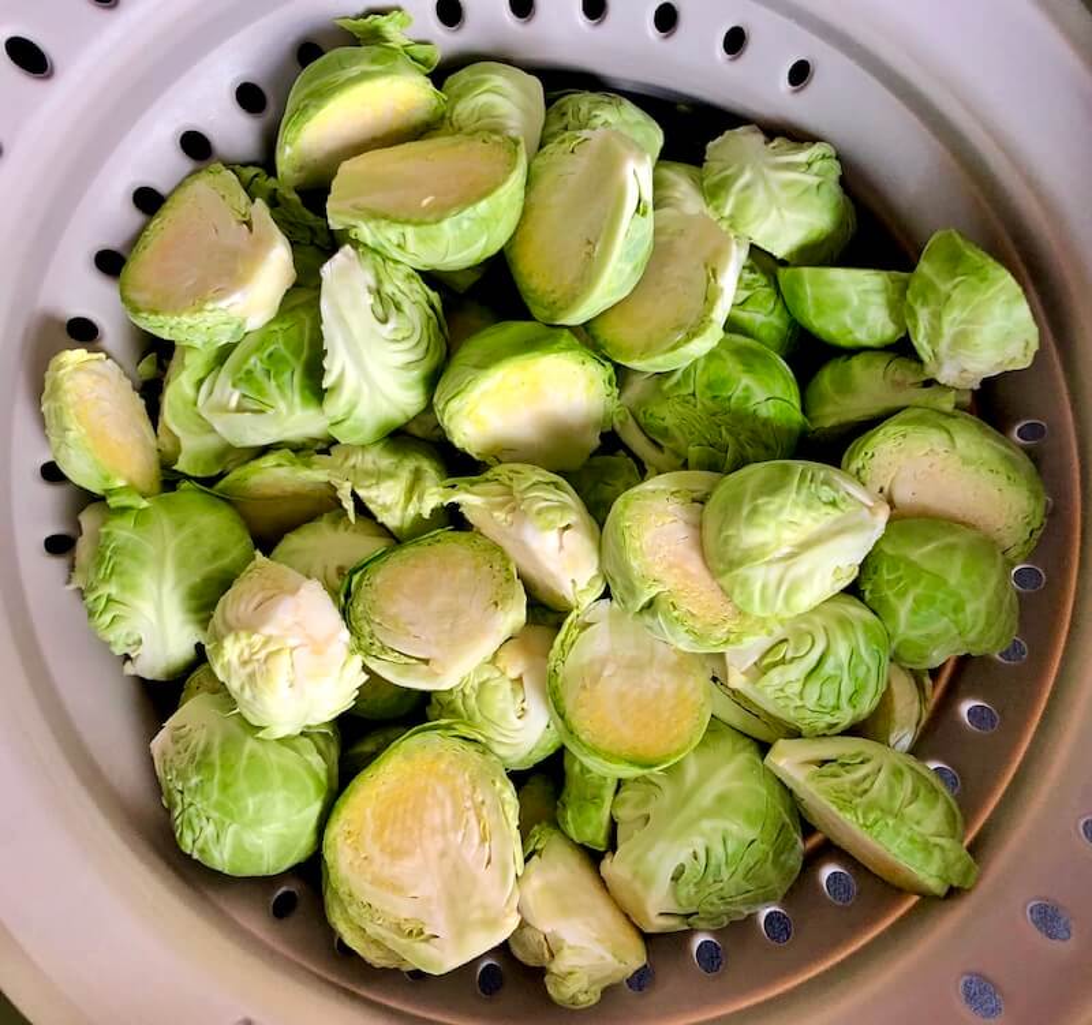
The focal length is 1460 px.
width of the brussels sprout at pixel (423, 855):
35 millimeters
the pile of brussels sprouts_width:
177 millimeters
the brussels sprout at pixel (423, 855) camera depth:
258 millimeters
